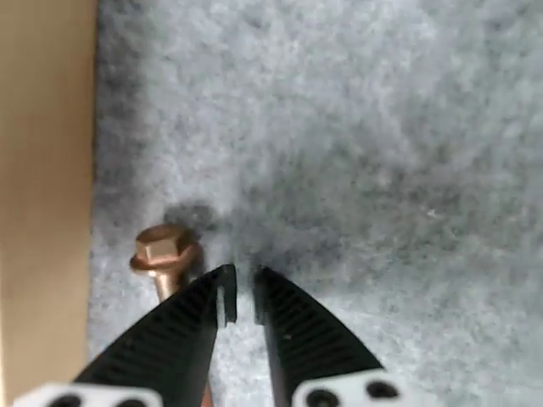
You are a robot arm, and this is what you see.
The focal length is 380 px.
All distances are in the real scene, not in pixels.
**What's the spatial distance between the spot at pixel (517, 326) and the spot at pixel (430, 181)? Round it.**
approx. 2 inches

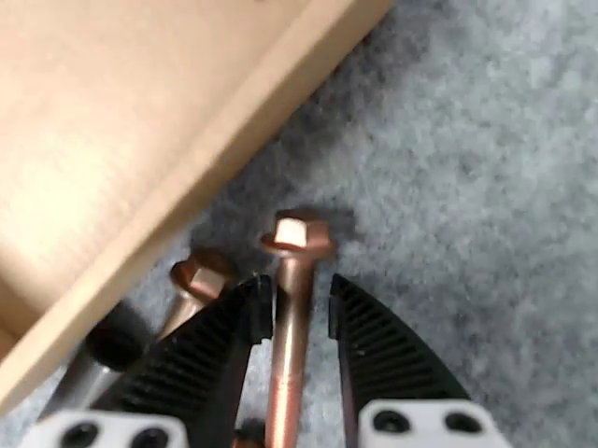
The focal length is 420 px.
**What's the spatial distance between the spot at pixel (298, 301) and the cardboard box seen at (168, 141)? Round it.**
approx. 2 inches

